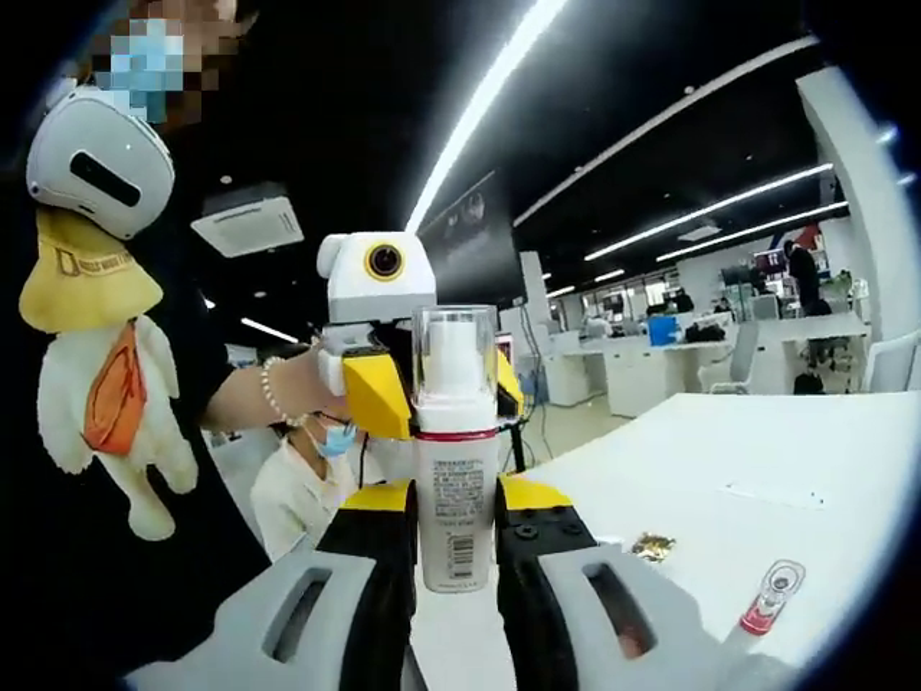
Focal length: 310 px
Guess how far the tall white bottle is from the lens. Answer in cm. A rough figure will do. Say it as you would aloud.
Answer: Nine centimetres
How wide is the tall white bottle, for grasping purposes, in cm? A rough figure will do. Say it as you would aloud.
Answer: Three centimetres
